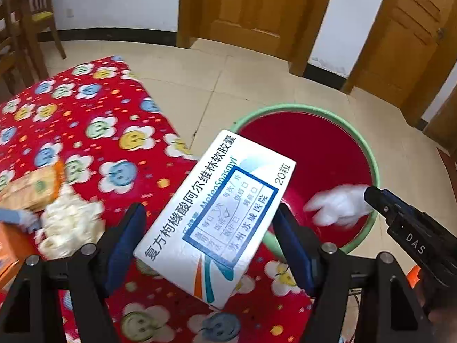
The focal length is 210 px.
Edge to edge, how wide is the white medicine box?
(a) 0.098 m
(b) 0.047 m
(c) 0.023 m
(b)
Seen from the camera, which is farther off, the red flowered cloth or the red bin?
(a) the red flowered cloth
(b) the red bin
(b)
